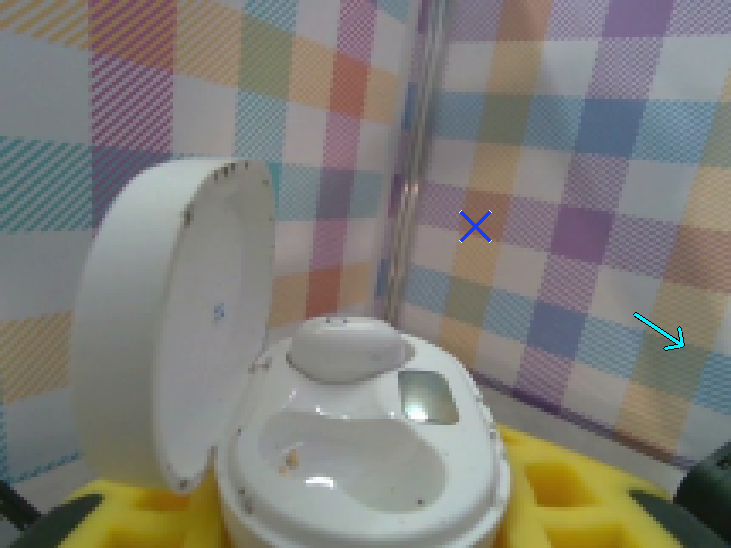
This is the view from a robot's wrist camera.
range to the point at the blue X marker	874mm.
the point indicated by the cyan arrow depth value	691mm.
